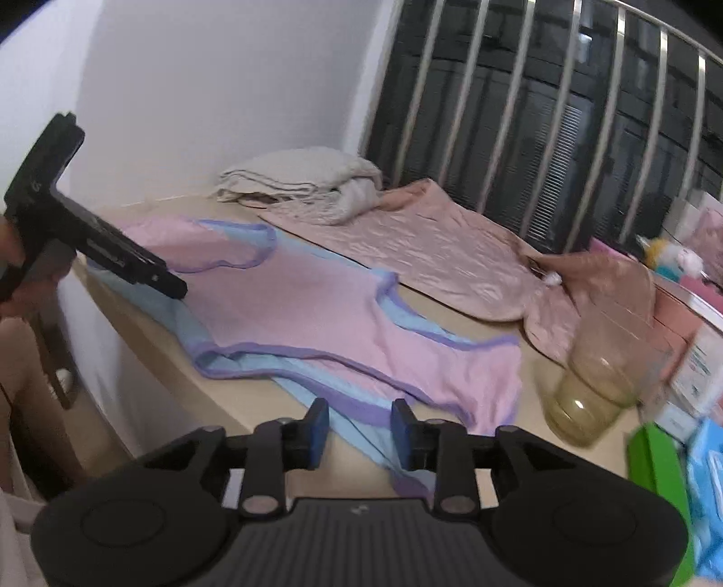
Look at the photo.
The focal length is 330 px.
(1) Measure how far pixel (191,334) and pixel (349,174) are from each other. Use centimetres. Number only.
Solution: 53.3
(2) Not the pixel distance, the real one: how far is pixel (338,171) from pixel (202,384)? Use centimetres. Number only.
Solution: 55.1
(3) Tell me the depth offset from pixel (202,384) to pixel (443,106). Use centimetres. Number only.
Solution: 58.2
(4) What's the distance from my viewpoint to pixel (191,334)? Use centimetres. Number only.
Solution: 24.0
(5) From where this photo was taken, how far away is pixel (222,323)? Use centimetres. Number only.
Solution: 26.3
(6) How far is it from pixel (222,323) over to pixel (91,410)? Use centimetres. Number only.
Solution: 94.9
